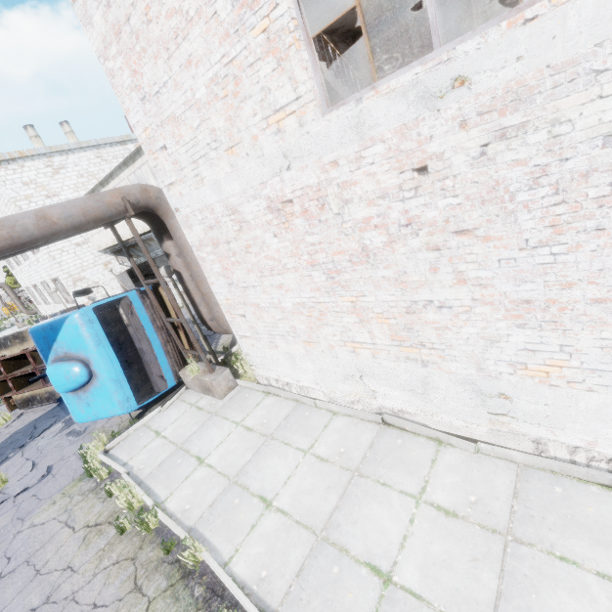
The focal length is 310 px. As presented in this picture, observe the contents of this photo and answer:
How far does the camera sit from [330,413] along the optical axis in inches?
245

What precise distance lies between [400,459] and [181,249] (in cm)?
643

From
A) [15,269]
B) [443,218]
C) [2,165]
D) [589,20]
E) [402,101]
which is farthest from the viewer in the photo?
[15,269]

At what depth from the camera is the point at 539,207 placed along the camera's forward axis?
2.87 m

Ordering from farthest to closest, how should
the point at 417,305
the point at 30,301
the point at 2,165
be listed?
1. the point at 30,301
2. the point at 2,165
3. the point at 417,305

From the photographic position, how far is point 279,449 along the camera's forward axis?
584 centimetres

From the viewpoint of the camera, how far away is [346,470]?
4.93m

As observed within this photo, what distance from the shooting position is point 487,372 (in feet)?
13.2

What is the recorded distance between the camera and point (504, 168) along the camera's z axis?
2.87 meters

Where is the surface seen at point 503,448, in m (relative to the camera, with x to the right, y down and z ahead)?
(2.69, 1.93, 4.29)

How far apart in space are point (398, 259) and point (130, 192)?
5762 millimetres

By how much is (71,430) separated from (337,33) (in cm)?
1483

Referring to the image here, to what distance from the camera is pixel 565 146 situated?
2562 mm

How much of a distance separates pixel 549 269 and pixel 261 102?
381 cm

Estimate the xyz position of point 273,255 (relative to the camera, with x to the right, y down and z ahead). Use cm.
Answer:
(-55, -85, 529)

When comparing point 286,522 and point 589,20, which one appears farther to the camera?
point 286,522

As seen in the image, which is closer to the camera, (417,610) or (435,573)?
(417,610)

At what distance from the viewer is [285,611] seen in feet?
11.9

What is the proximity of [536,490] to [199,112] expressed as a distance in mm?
6805

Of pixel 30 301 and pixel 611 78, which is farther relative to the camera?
pixel 30 301

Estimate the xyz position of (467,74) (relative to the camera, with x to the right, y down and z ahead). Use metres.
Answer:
(1.39, -1.99, 2.69)

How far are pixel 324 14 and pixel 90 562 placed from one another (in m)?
9.19

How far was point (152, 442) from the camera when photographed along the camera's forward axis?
737cm
